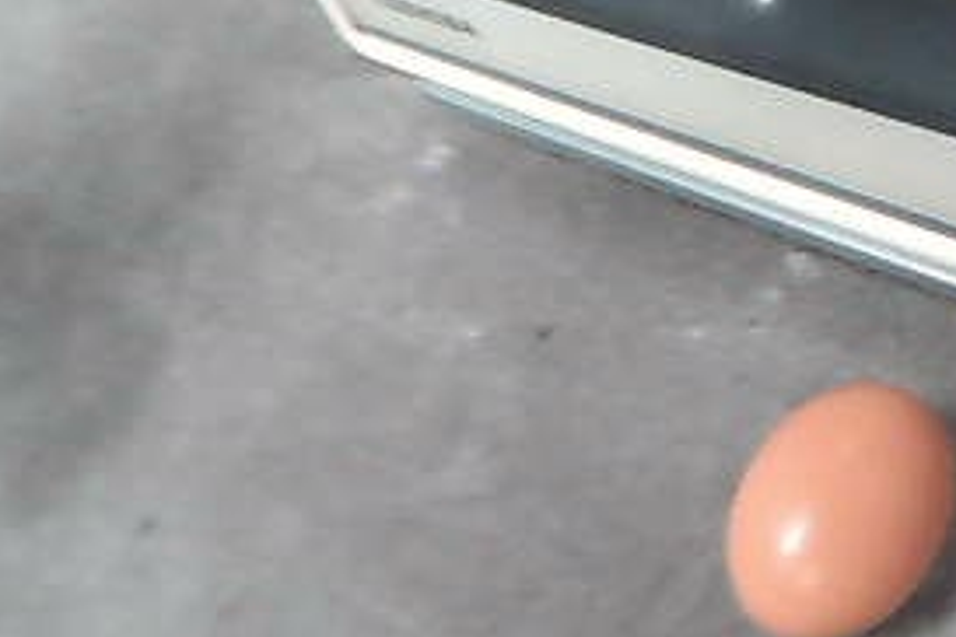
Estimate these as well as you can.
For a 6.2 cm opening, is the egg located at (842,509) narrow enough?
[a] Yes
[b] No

[a] Yes

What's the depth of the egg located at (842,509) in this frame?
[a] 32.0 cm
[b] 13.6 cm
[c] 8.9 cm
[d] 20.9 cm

[a] 32.0 cm

